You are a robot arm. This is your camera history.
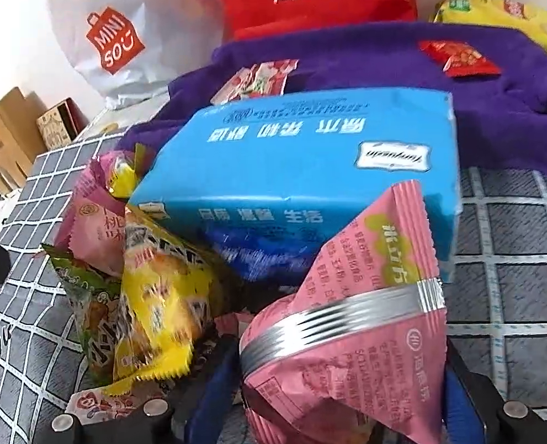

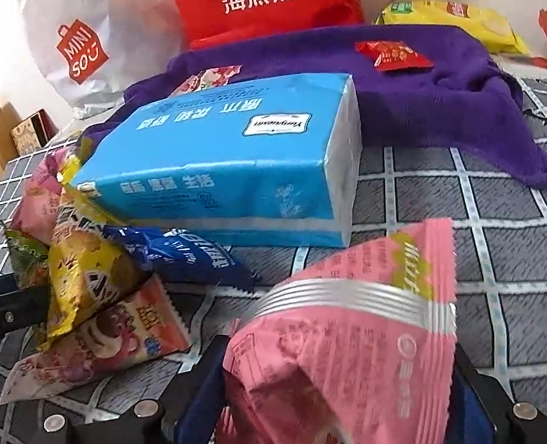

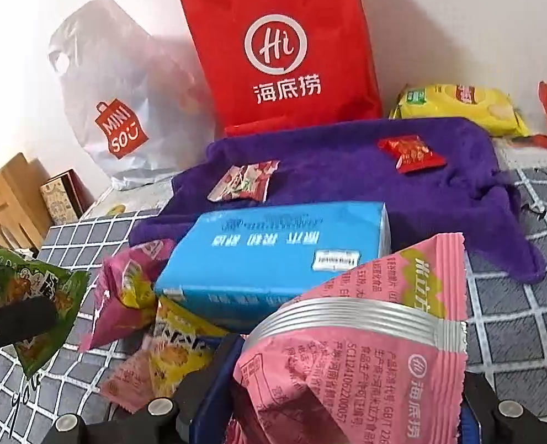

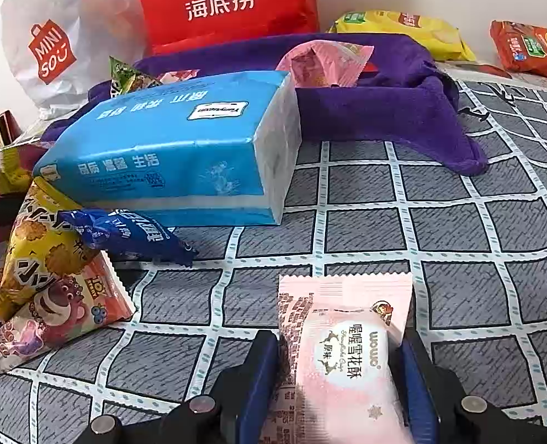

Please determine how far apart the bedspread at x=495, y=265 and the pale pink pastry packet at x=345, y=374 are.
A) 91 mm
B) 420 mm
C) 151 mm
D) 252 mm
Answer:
A)
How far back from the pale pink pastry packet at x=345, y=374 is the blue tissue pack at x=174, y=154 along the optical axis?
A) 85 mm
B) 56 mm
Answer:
B)
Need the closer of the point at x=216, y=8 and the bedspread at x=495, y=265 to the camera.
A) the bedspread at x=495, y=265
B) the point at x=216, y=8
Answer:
A)
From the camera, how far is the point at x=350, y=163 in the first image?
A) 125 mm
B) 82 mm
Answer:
A)
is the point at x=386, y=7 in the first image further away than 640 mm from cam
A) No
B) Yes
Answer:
A)
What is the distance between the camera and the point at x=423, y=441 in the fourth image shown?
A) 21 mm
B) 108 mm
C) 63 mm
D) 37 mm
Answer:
C)
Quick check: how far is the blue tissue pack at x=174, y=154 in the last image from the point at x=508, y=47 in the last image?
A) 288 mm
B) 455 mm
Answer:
B)
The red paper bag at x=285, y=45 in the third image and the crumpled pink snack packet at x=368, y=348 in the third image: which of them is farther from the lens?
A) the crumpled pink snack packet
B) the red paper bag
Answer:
B)
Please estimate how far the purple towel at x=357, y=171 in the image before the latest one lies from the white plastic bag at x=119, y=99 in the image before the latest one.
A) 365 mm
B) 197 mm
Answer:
A)
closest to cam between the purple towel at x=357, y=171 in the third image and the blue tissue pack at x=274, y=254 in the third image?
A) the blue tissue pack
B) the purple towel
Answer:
A)
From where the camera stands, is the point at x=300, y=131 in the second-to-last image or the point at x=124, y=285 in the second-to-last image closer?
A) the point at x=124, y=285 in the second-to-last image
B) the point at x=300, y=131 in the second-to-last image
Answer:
A)
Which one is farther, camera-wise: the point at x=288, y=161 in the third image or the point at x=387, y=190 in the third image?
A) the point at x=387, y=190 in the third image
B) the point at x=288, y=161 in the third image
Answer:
B)
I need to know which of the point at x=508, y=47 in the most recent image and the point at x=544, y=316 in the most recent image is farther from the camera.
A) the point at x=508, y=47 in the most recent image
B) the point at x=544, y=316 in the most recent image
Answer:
A)
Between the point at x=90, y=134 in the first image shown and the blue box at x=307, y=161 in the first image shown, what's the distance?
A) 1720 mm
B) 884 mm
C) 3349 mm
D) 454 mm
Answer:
D)
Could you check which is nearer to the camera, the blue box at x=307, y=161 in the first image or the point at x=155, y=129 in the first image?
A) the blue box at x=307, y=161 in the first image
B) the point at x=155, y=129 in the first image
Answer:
A)
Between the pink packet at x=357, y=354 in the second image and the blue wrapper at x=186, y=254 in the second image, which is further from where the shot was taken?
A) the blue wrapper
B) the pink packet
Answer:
A)
